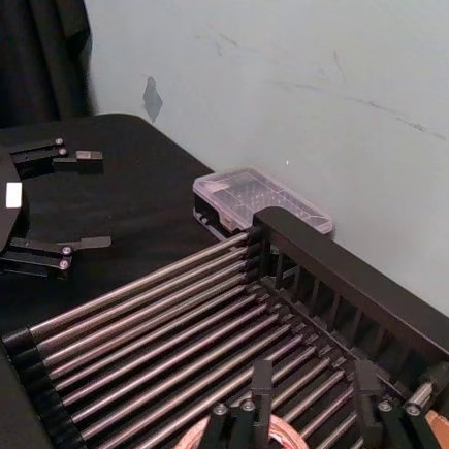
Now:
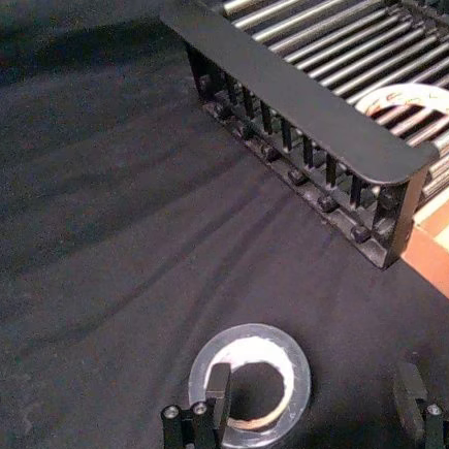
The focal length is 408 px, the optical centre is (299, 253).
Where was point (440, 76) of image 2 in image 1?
[288, 377]
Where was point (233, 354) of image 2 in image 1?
out of view
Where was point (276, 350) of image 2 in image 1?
out of view
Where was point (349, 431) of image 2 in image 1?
out of view
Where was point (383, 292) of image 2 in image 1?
out of view
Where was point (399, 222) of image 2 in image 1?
out of view
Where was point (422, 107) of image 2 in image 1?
hidden
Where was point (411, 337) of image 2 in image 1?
out of view
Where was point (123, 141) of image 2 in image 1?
out of view
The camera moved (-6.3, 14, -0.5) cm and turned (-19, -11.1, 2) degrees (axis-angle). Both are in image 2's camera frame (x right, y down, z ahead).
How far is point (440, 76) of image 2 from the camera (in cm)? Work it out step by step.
Match in image 1: (288, 377)
Lens distortion: small
Without the rotation = (288, 377) rotated by (19, 11.1, -2) degrees = (369, 237)
Disparity in y = 237 − 76 = 161 px
Pixels from centre = 237 − 253 = -16 px
Depth = (focal length × move down − pixels from centre × move ahead) / disparity = (408 × 14 − (-16) × (-0.5)) / 161 = (5712 − 8) / 161 = 5704 / 161 = 35.4 cm
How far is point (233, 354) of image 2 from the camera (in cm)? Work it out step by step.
Match in image 1: out of view, so can't triangulate
Estimated depth ≈ 21.2 cm
